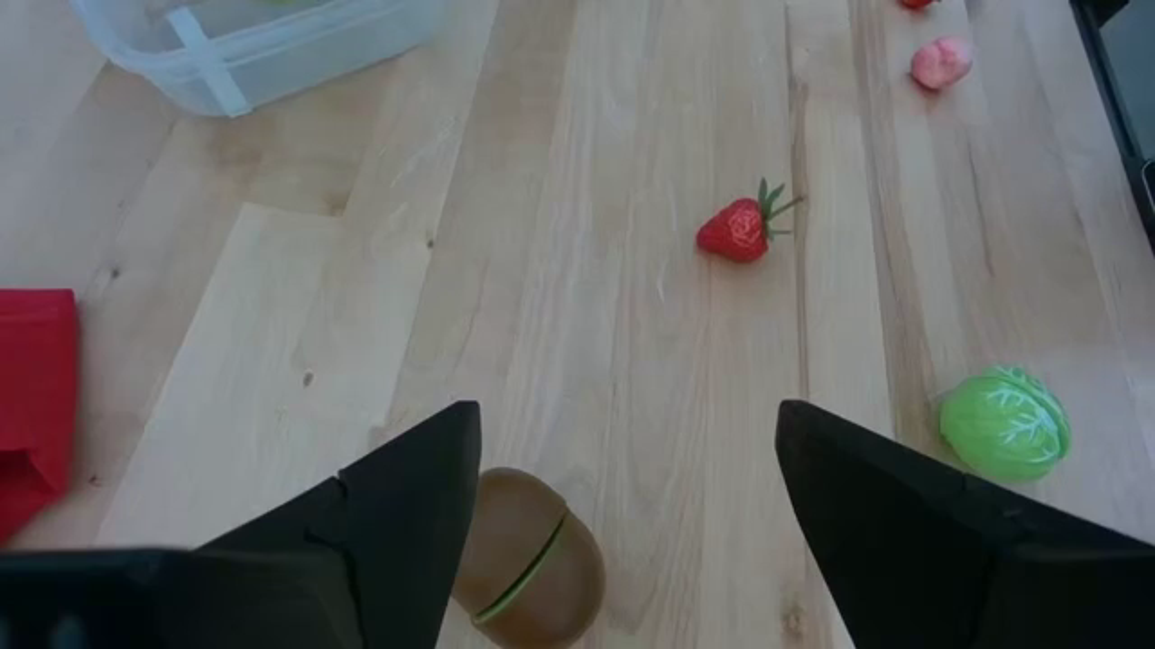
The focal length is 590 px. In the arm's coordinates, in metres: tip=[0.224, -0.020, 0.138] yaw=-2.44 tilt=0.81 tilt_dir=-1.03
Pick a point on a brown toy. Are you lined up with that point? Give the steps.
Brown toy: pixel (526, 568)
Spot straight below the gripper: (563, 516)
Offset right in the picture ≈ -0.012 m
Offset up in the picture ≈ -0.017 m
Picture right, in the arm's axes = (cos(yaw), sin(yaw)) = (cos(-2.44), sin(-2.44)) = (-0.764, -0.645)
Picture up, in the arm's axes = (-sin(yaw), cos(yaw)) = (0.645, -0.764)
Move = offset right × picture right + offset up × picture up = -0.012 × (-0.764, -0.645) + (-0.017) × (0.645, -0.764) = (-0.002, 0.021) m
New position = tip + move = (0.224, -0.020) + (-0.002, 0.021) = (0.222, 0.001) m
Length of the move = √((-0.002)² + 0.021²) = 0.021 m
Lined up (within 0.02 m)? 0.021 ≥ 0.02, so no
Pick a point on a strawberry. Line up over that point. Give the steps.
Strawberry: pixel (739, 229)
Spot straight below the gripper: (563, 516)
Offset right in the picture ≈ 0.086 m
Offset up in the picture ≈ 0.139 m
Picture right, in the arm's axes = (cos(yaw), sin(yaw)) = (cos(-2.44), sin(-2.44)) = (-0.764, -0.645)
Picture up, in the arm's axes = (-sin(yaw), cos(yaw)) = (0.645, -0.764)
Move = offset right × picture right + offset up × picture up = 0.086 × (-0.764, -0.645) + 0.139 × (0.645, -0.764) = (0.024, -0.162) m
New position = tip + move = (0.224, -0.020) + (0.024, -0.162) = (0.248, -0.182) m
Length of the move = √(0.024² + (-0.162)²) = 0.164 m
Lined up before the move (within 0.02 m)? 0.164 ≥ 0.02, so no
